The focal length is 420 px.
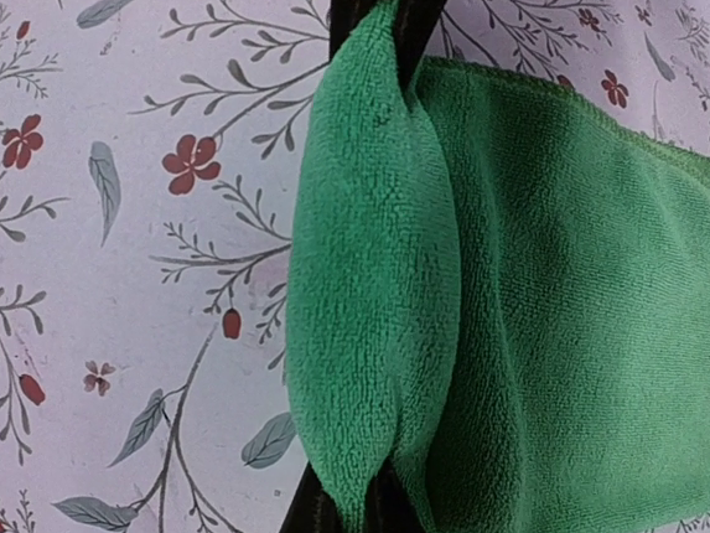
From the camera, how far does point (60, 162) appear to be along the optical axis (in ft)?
0.351

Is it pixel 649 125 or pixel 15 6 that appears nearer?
pixel 15 6

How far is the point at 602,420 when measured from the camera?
0.118 meters

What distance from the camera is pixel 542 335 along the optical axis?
0.383 feet

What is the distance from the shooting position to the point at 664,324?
12.5cm

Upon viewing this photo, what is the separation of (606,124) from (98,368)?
0.187m

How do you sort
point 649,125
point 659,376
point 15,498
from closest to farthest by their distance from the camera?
point 15,498 < point 659,376 < point 649,125

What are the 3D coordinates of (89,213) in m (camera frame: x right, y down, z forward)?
(-0.079, -0.015, 0.108)

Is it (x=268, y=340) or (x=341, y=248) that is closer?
(x=341, y=248)

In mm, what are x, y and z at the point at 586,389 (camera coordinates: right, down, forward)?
(74, 40, 118)

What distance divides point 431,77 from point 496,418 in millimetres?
102

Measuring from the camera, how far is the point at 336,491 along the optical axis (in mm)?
73

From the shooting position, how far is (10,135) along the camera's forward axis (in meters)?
0.104

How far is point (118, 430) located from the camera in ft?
0.345

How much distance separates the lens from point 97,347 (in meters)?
0.106

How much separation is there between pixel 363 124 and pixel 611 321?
103mm

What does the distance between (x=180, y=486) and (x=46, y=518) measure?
5.4 centimetres

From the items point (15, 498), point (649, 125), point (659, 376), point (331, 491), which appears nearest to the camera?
point (331, 491)

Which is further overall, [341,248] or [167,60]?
[167,60]

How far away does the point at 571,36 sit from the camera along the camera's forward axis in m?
0.144

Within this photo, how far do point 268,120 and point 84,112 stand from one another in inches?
2.41

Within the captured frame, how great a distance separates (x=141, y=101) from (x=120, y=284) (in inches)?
2.25

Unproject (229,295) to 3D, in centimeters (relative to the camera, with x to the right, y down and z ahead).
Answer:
(-3.5, 0.8, 11.4)
